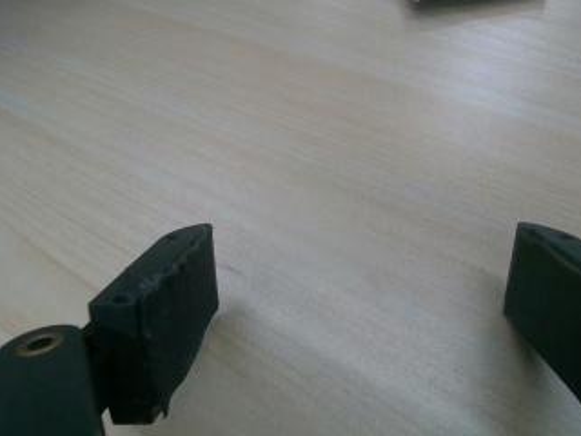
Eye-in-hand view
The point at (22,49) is 0.00 m above the tabletop.
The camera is 0.10 m above the tabletop.
